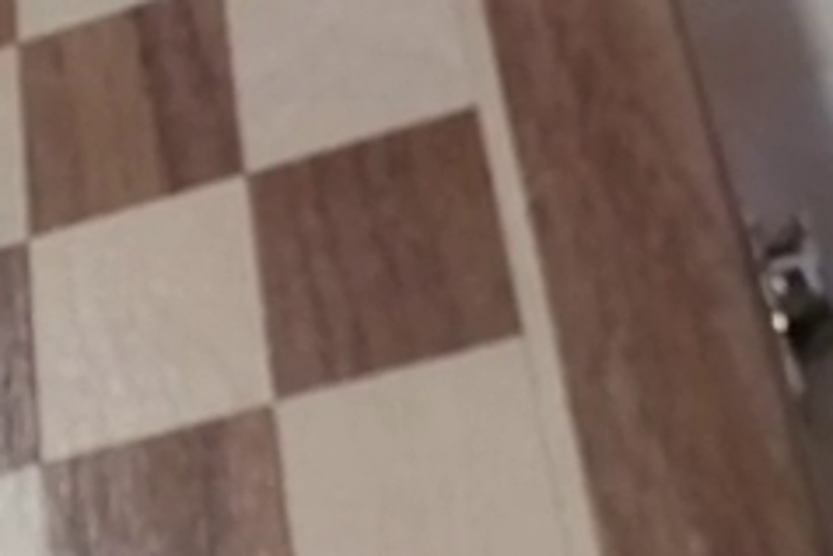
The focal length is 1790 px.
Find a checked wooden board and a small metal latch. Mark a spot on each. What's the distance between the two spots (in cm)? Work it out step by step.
Checked wooden board: pixel (19, 428), depth ≈ 21.2 cm
Small metal latch: pixel (782, 253), depth ≈ 20.2 cm
Offset in the image plane ≈ 9.2 cm
Depth offset = 21.2 − 20.2 = 1.0 cm
Straight-line distance = √(offset in the image plane² + depth offset²) = √(9.2² + 1.0²) = 9.3 cm
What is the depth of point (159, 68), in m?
0.229
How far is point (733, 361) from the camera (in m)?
0.187
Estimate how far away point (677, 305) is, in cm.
19.1
